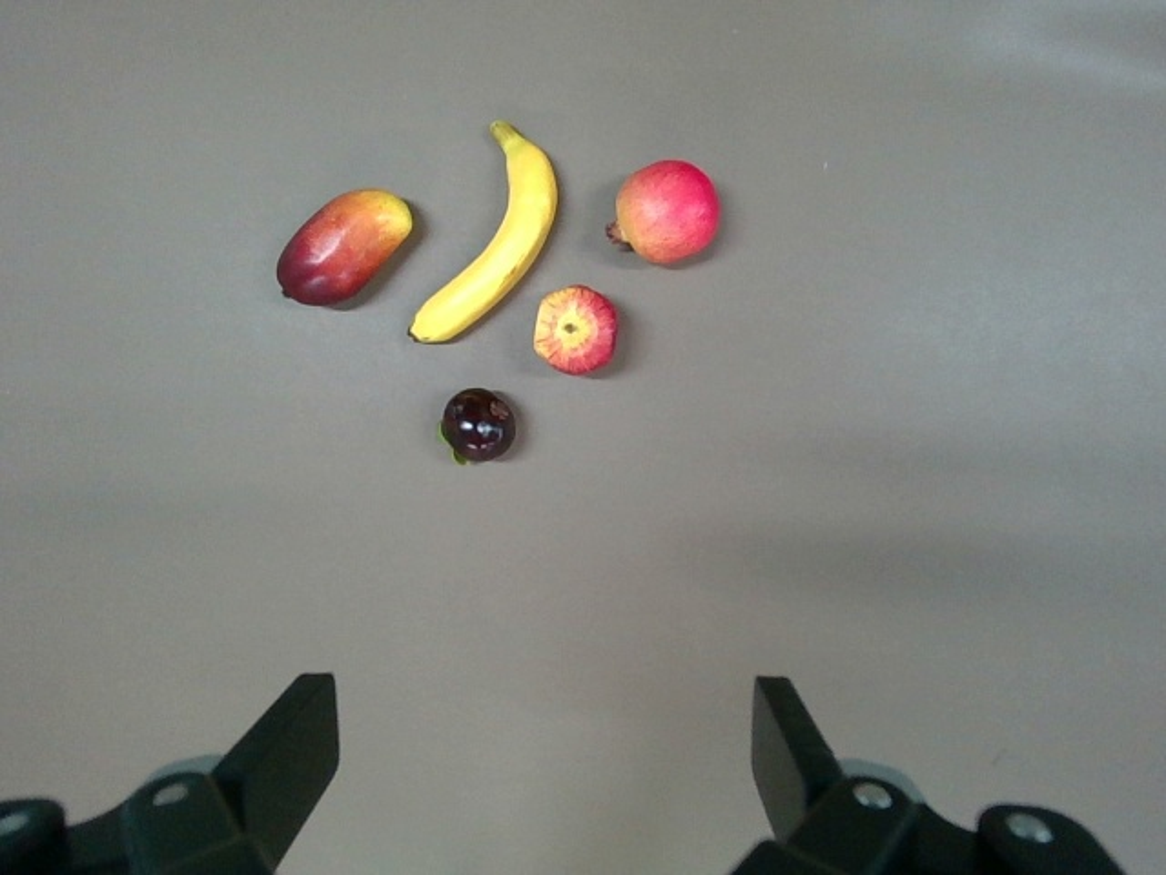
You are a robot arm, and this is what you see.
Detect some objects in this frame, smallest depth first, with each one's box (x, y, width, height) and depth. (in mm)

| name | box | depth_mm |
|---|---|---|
| red apple | [534, 284, 84, 92] | 537 |
| yellow banana | [410, 120, 147, 223] | 555 |
| red mango | [277, 190, 135, 116] | 558 |

